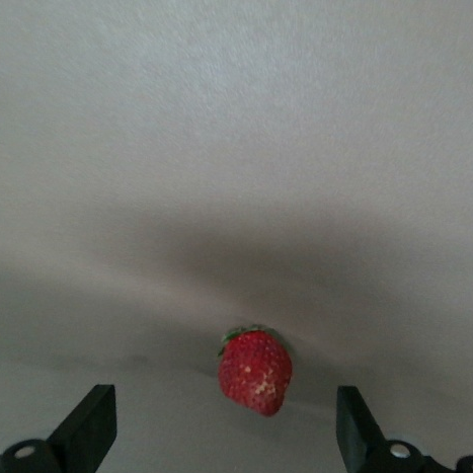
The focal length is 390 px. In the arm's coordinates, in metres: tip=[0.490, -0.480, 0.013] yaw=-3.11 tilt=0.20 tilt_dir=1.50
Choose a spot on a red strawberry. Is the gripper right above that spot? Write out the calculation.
Red strawberry: at (255, 367)
Where the gripper would land: (226, 395)
Error right in the picture ≈ 0.013 m
Error up in the picture ≈ 0.018 m
Picture right, in the arm's axes = (cos(yaw), sin(yaw)) = (cos(-3.11), sin(-3.11)) = (-1.000, -0.032)
Picture up, in the arm's axes = (-sin(yaw), cos(yaw)) = (0.032, -1.000)
Move = error right * picture right + error up * picture up = 0.013 * (-1.000, -0.032) + 0.018 * (0.032, -1.000) = (-0.012, -0.018) m
Goal = tip + move = (0.490, -0.480) + (-0.012, -0.018) = (0.478, -0.498) m
Distance to move = sqrt((-0.012)^2 + (-0.018)^2) = 0.022 m
Lined up (within 0.02 m)? 0.022 >= 0.02, so no
